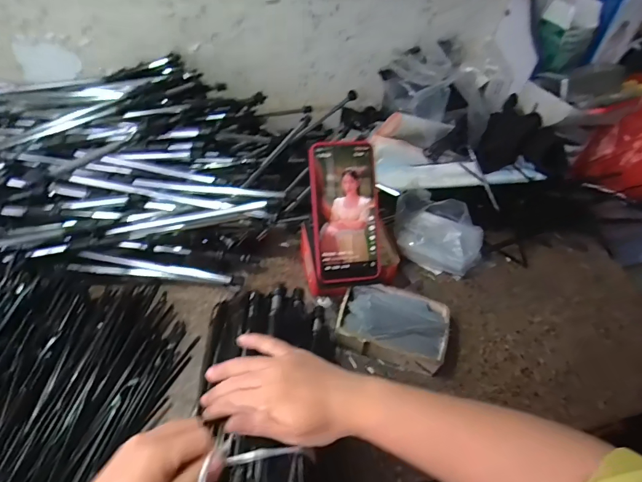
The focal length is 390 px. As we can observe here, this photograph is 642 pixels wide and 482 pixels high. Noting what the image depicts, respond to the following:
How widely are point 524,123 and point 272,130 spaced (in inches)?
17.46

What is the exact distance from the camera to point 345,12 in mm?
683

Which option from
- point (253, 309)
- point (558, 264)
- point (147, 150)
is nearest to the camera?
point (253, 309)

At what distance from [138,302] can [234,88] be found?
1.436 ft

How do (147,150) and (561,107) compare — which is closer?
(147,150)

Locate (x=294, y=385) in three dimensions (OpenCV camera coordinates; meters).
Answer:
(-0.022, 0.120, 0.324)

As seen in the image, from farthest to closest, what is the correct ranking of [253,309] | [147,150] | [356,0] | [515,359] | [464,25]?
1. [464,25]
2. [356,0]
3. [147,150]
4. [515,359]
5. [253,309]

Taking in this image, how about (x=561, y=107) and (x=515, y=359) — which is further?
(x=561, y=107)

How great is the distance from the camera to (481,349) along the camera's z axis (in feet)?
1.609

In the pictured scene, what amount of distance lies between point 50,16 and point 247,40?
0.963ft

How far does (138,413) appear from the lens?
0.402 meters

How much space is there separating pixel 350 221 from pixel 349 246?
31 millimetres

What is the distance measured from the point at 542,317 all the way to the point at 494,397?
142 mm

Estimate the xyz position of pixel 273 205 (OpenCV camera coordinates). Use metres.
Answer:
(-0.059, -0.043, 0.480)

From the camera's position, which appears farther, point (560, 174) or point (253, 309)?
point (560, 174)

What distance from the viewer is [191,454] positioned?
29.0cm

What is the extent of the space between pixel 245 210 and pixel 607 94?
0.647 metres

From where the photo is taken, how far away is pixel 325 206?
45.7cm

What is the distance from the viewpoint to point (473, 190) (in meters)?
0.658

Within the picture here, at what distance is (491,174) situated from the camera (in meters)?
0.697

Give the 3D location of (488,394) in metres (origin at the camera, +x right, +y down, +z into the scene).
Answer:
(0.194, 0.177, 0.451)

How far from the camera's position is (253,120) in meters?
0.761

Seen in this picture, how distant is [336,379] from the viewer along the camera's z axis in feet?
1.072
